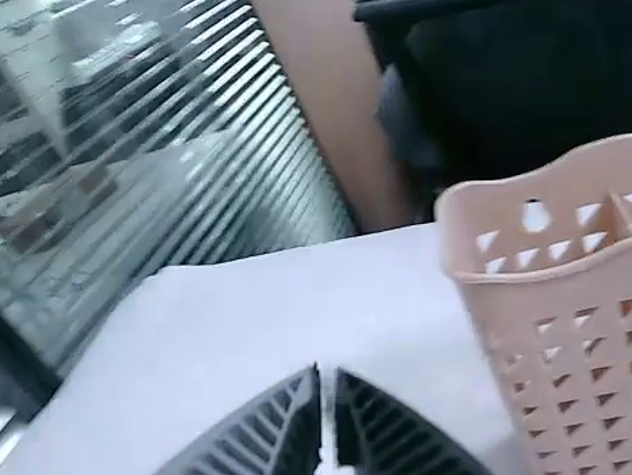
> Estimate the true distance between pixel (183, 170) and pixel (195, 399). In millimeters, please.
Around 423 mm.
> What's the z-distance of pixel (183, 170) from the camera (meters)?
Around 0.839 m.
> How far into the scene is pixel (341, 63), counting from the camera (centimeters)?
Around 110.0 cm.
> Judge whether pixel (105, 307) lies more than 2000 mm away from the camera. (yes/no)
No.
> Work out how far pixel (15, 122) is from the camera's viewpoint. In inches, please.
Around 25.0 in.
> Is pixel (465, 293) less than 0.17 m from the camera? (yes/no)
No.
